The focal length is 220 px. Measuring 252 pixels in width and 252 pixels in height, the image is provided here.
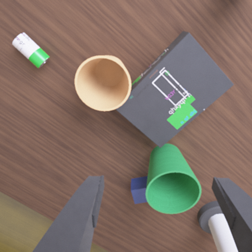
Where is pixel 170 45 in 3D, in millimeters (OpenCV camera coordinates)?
(71, -127, 349)

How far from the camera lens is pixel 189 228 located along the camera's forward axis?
544 mm

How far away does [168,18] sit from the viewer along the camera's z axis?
347mm

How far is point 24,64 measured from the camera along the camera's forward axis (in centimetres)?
38.8

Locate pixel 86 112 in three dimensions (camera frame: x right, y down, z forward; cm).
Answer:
(-7.4, -2.5, 42.1)

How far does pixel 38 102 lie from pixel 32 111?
0.022 m

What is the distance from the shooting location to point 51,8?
1.147ft

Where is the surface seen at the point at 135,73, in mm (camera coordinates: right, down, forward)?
(17, -92, 386)

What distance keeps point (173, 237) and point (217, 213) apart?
0.451 feet

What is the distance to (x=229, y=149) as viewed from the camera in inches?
17.50

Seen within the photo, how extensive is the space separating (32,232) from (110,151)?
1.113ft

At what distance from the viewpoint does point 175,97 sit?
35.5 centimetres

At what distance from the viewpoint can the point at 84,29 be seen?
1.182 feet

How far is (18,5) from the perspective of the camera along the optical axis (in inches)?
13.77

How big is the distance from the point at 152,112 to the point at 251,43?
19.8cm

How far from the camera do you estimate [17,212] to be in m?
0.606

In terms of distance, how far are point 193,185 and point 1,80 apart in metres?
0.382

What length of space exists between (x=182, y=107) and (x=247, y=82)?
5.26 inches
